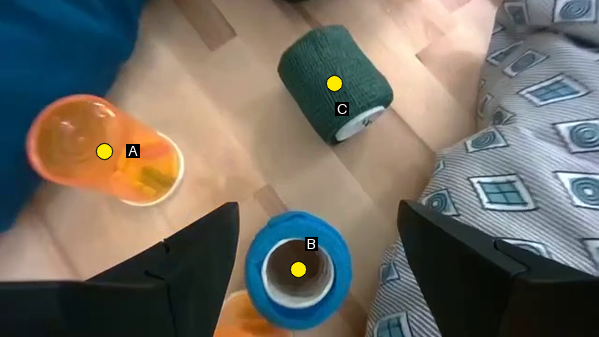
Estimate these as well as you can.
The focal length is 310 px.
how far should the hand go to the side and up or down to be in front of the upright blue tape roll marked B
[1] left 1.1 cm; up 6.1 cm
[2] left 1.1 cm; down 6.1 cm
2
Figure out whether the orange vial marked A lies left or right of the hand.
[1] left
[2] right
1
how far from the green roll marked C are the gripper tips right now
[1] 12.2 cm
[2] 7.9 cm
2
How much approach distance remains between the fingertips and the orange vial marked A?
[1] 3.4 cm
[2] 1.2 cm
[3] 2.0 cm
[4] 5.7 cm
1
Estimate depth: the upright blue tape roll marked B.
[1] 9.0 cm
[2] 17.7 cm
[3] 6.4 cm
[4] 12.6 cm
2
